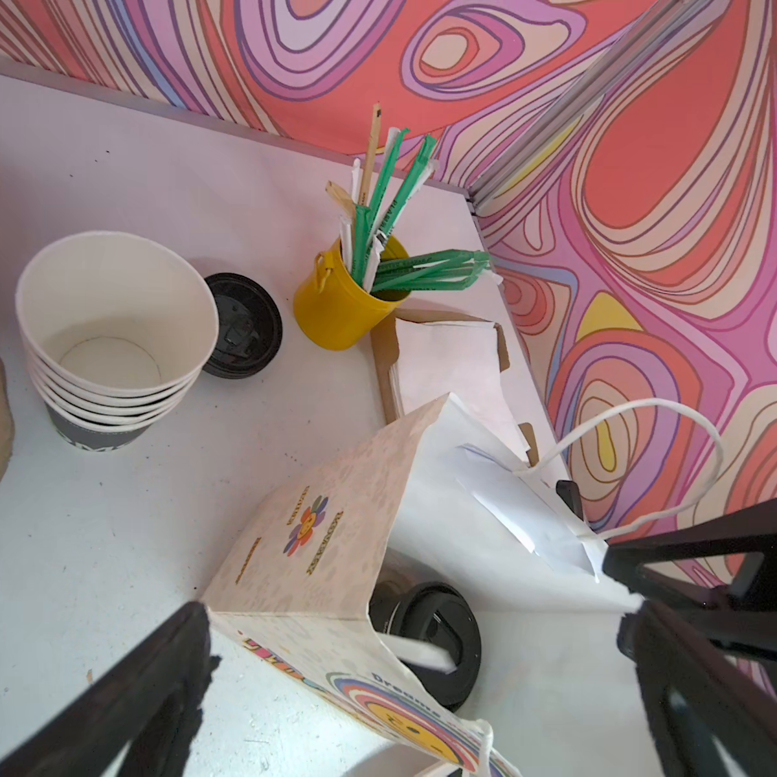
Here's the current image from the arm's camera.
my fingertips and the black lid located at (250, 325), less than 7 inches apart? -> nope
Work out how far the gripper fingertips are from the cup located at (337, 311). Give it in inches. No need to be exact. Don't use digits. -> sixteen inches
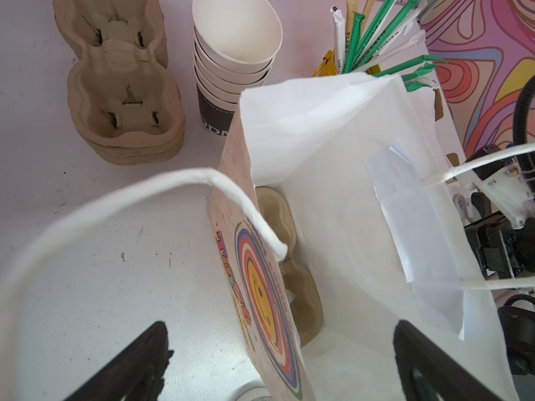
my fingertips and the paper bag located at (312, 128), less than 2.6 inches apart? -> nope
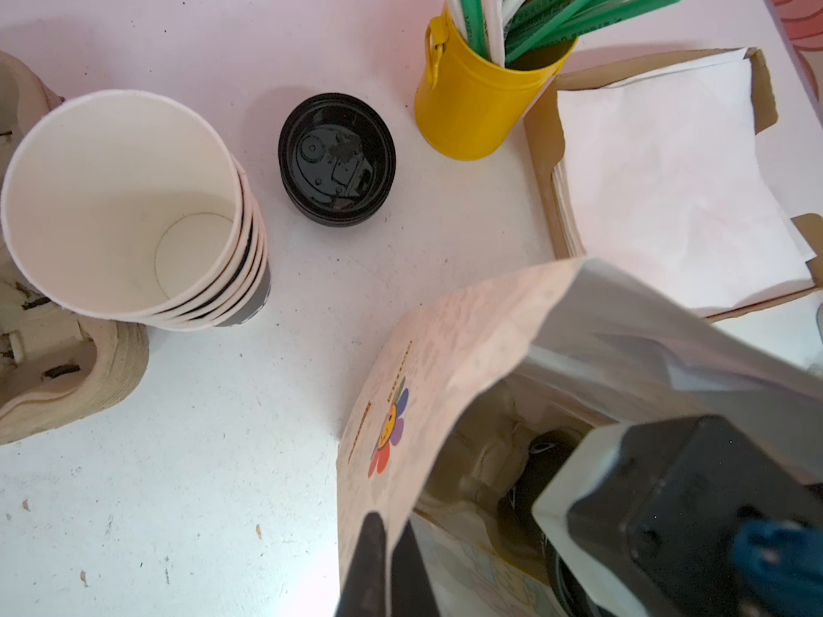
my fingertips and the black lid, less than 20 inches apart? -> yep
